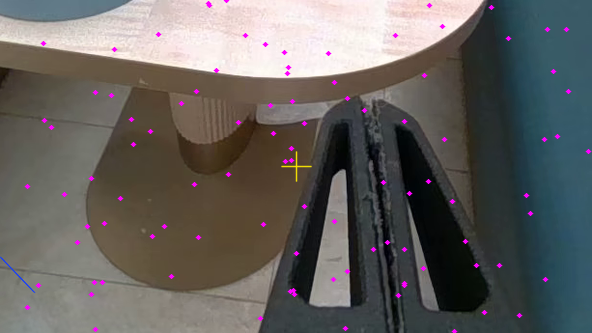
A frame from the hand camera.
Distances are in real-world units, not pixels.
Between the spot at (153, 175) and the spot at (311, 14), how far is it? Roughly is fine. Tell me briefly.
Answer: Approximately 889 mm.
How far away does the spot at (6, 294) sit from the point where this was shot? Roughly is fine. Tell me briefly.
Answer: The depth is 1023 mm.
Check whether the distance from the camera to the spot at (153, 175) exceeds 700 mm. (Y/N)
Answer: Y
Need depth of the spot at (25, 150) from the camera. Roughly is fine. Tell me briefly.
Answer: The depth is 1200 mm.
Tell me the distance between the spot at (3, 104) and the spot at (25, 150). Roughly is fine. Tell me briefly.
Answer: ~137 mm
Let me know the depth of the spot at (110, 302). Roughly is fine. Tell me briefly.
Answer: Estimated at 1021 mm.
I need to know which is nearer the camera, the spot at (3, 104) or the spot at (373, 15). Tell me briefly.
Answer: The spot at (373, 15), I think.
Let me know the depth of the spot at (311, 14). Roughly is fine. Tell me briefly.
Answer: Maybe 349 mm.
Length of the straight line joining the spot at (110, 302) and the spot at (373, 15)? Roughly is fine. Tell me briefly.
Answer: Close to 816 mm.
